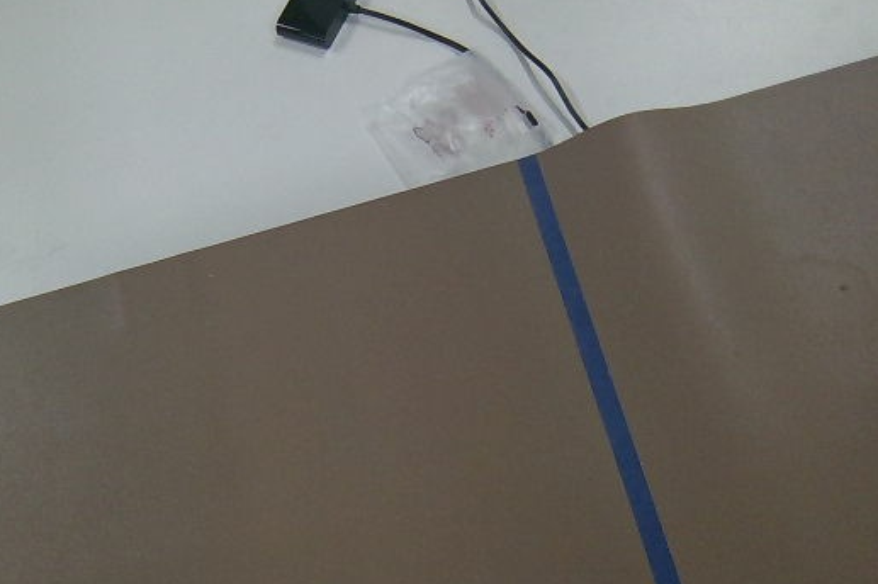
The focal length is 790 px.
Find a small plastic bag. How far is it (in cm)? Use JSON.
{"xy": [457, 121], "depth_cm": 54.9}
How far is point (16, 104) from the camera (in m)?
0.623
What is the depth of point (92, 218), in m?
0.574
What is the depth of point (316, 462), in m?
0.388
